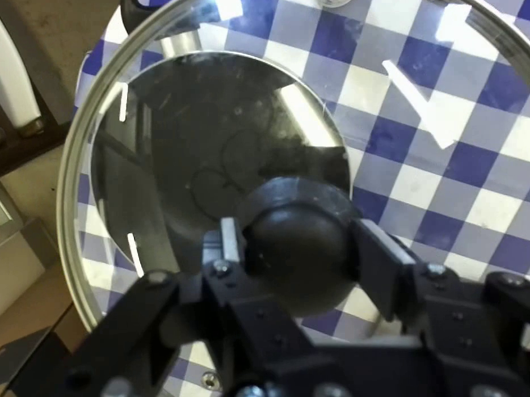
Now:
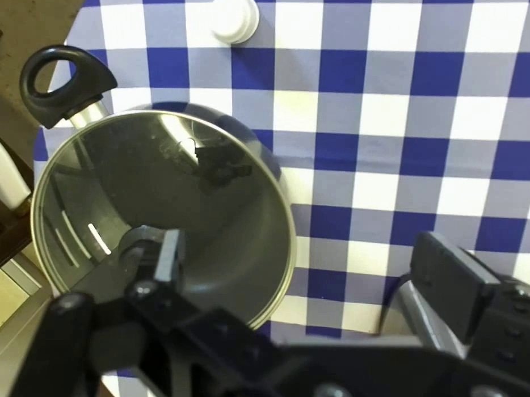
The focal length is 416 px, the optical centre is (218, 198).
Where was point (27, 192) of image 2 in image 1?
[37, 114]
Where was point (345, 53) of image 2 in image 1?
[430, 45]
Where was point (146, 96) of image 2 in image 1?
[223, 37]
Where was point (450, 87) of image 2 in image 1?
[515, 104]
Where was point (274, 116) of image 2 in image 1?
[342, 90]
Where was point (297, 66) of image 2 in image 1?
[380, 45]
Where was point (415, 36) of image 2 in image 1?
hidden
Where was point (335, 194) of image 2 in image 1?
[376, 181]
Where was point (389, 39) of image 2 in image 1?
[475, 43]
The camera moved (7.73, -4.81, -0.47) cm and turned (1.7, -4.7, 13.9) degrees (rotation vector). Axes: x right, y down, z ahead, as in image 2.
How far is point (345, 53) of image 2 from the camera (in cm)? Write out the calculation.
Match in image 1: (430, 45)
Lens distortion: small
With the camera's turn undone = (430, 45) rotated by (-1.7, 4.7, -13.9) degrees = (428, 1)
Disparity in x = 428 − 345 = 83 px
Pixels from centre = 428 − 218 = 210 px
Depth = (focal length × move right − pixels from centre × move ahead) / disparity = (416 × 7.73 − 210 × (-0.47)) / 83 = (3215.68 − (-98.7)) / 83 = 3314.38 / 83 = 39.9 cm
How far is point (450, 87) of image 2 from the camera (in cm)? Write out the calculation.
Match in image 1: (515, 104)
Lens distortion: small
With the camera's turn undone = (515, 104) rotated by (-1.7, 4.7, -13.9) degrees = (534, 35)
Disparity in x = 534 − 450 = 84 px
Pixels from centre = 534 − 218 = 316 px
Depth = (focal length × move right − pixels from centre × move ahead) / disparity = (416 × 7.73 − 316 × (-0.47)) / 84 = (3215.68 − (-148.52)) / 84 = 3364.2 / 84 = 40.0 cm
